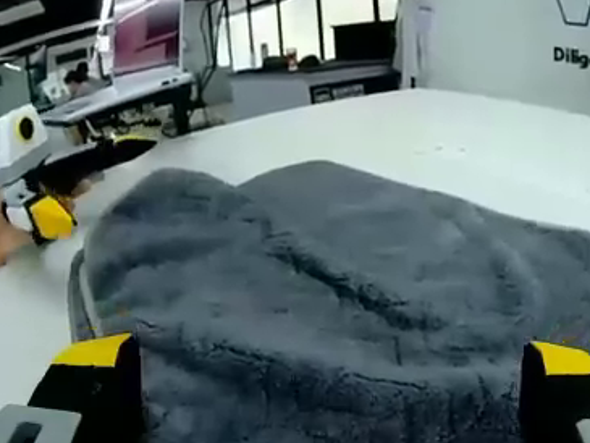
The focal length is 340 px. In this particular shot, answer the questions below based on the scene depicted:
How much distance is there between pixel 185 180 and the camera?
0.30 metres

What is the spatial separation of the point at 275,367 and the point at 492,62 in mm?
2791

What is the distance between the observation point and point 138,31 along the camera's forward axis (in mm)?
618

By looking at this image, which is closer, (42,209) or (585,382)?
(585,382)

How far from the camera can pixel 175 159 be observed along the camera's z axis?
557mm

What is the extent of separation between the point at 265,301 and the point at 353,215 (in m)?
0.10

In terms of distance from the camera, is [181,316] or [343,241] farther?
[343,241]

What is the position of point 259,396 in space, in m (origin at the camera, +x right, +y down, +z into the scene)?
(-0.016, 0.074, 0.131)

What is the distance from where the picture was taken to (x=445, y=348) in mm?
145

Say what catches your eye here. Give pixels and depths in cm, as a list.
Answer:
- monitor (151, 21): 57.6 cm
- towel (353, 304): 18.4 cm

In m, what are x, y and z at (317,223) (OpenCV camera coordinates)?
(0.017, 0.002, 0.255)

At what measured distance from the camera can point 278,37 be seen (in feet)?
16.12

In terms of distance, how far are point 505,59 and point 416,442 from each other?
277.9 centimetres

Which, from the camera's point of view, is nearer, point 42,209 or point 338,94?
point 42,209

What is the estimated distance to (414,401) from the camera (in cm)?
11.2

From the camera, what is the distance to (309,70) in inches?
90.33

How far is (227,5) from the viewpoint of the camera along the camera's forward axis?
5317 millimetres

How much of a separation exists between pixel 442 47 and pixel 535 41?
790 mm
